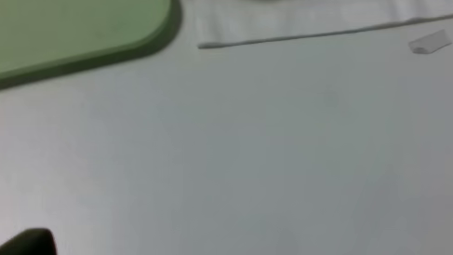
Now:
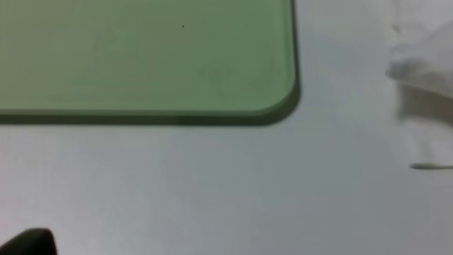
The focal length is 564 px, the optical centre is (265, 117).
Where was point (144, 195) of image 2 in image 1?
[39, 161]
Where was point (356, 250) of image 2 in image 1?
[278, 159]
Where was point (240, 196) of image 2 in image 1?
[145, 135]
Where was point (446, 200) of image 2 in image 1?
[358, 84]
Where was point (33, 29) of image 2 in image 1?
out of view
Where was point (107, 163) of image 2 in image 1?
out of view
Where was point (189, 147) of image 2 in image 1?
[75, 95]
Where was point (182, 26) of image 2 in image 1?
out of view
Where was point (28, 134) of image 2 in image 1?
out of view
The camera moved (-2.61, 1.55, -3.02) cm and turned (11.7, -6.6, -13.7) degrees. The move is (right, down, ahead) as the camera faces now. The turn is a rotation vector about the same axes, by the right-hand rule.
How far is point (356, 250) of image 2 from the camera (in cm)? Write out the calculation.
Match in image 1: (278, 159)
Lens distortion: small
Corrected for the turn = (278, 159) rotated by (-11.7, 6.6, 13.7) degrees = (320, 288)
Shift in y = 288 − 250 = 38 px
Pixels from centre = 288 − 117 = 171 px
Depth = (focal length × move down − pixels from centre × move ahead) / shift = (564 × 1.55 − 171 × (-3.02)) / 38 = (874.2 − (-516.42)) / 38 = 1390.62 / 38 = 36.6 cm
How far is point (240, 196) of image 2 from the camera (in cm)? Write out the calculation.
Match in image 1: (145, 135)
Lens distortion: small
Corrected for the turn = (145, 135) rotated by (-11.7, 6.6, 13.7) degrees = (195, 229)
Shift in x = 195 − 240 = -45 px
Pixels from centre = 195 − 265 = -70 px
Depth = (focal length × move right − pixels from centre × move ahead) / shift = (564 × (-2.61) − (-70) × (-3.02)) / (-45) = (-1472.04 − 211.4) / (-45) = -1683.44 / (-45) = 37.4 cm
